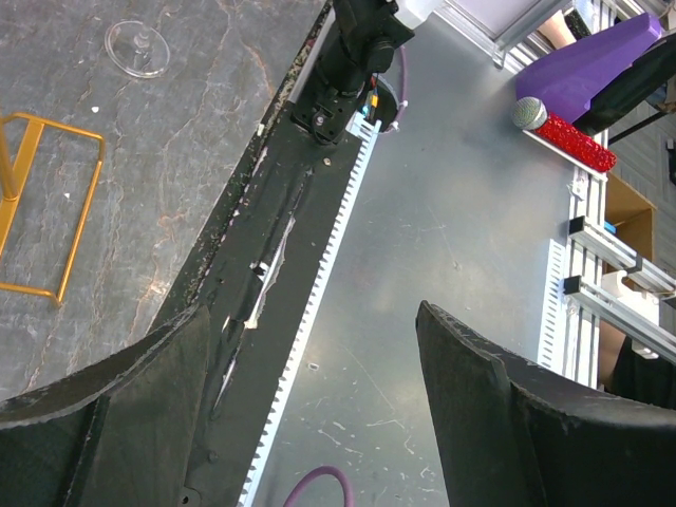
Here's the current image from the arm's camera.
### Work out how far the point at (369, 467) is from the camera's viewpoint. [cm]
Approx. 48.4 cm

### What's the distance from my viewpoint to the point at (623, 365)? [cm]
Approx. 96.8 cm

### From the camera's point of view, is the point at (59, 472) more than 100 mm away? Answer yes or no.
No

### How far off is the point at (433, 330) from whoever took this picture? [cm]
Approx. 12.9 cm

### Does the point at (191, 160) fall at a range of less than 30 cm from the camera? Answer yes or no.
No

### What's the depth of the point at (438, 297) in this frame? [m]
Approx. 0.596 m

